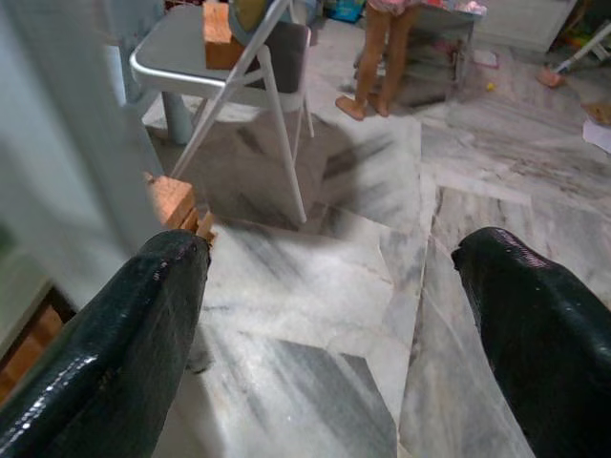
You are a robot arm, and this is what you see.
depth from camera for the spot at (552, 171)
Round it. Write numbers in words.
fifty-five inches
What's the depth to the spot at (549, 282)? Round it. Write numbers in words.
three inches
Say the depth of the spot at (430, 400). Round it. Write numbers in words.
thirty-three inches
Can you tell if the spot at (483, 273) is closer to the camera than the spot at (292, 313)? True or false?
true
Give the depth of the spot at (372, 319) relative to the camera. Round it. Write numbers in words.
thirty-seven inches
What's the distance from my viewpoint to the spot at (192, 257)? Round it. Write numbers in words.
three inches
